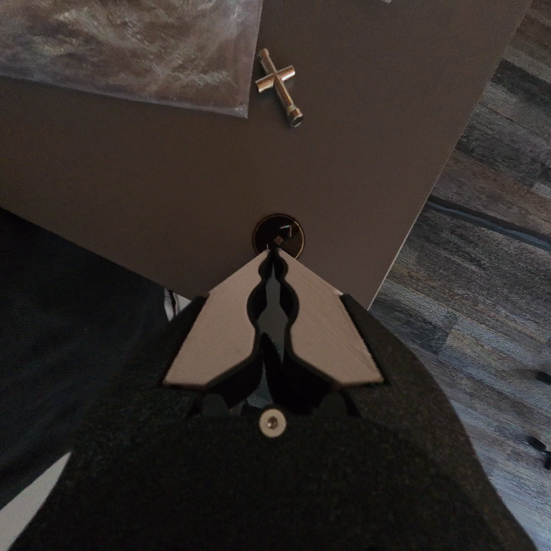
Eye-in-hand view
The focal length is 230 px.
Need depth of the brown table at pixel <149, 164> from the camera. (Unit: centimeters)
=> 15.1 centimeters
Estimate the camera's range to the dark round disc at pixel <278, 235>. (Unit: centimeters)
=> 15.5 centimeters
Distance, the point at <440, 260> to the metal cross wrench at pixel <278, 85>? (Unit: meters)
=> 1.409 meters
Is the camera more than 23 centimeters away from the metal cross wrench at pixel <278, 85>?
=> Nope
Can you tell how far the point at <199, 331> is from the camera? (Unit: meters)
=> 0.079 meters
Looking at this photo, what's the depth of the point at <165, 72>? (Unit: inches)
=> 5.7 inches
